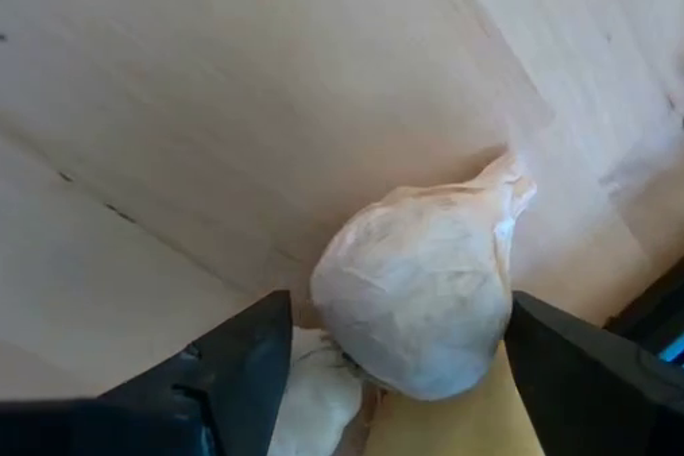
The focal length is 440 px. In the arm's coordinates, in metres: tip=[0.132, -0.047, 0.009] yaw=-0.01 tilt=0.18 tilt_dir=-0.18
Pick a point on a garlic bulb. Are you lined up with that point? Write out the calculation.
Garlic bulb: pixel (418, 305)
Where the gripper would land: (405, 309)
Gap right in the image: about -0.002 m
Gap up in the image: about 0.012 m
Image right, in the arm's axes = (cos(yaw), sin(yaw)) = (cos(-0.01), sin(-0.01)) = (1.000, -0.010)
Image up, in the arm's axes = (-sin(yaw), cos(yaw)) = (0.010, 1.000)
Move = gap right * image right + gap up * image up = -0.002 * (1.000, -0.010) + 0.012 * (0.010, 1.000) = (-0.002, 0.012) m
Target = tip + move = (0.132, -0.047) + (-0.002, 0.012) = (0.130, -0.035) m
Length of the move = sqrt((-0.002)^2 + 0.012^2) = 0.012 m
Lined up (within 0.02 m)? 0.012 < 0.02, so yes
